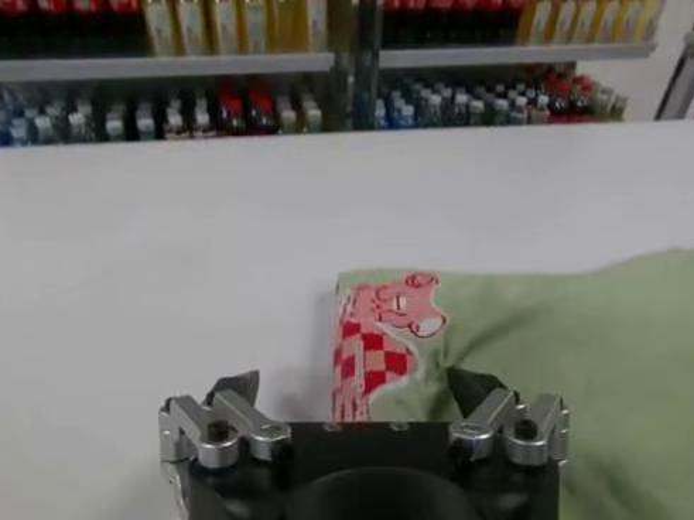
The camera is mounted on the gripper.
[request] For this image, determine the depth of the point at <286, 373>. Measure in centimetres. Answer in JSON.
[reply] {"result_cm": 25.8}
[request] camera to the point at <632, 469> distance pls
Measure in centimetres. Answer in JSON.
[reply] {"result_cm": 22.3}
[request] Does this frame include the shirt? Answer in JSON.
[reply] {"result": true}
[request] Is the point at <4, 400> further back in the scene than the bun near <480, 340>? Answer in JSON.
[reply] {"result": null}
